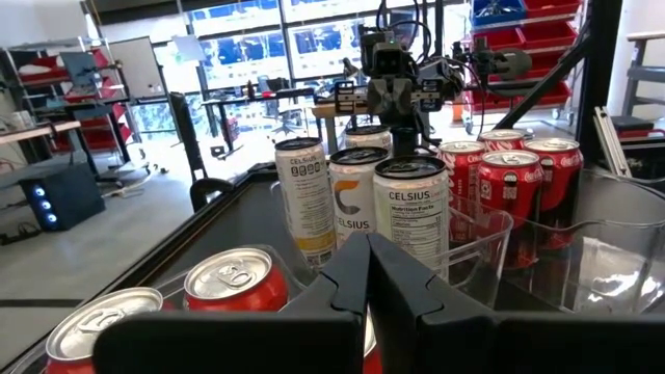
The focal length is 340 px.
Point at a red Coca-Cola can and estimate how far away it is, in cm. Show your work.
Position in the image: (509, 170)
Opposite edges: (510, 151), (510, 269)
Apparent span = 269 - 151 = 118 px
True span ≈ 13.3 cm
Depth = focal length * true span / apparent span = 340 * 13.3 / 118 = 38.3 cm
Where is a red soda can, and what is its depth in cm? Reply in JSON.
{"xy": [500, 139], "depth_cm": 42.8}
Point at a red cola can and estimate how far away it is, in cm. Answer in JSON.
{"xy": [562, 160], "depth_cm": 37.5}
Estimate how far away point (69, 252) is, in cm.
248.9
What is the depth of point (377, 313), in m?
0.087
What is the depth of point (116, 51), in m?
3.385
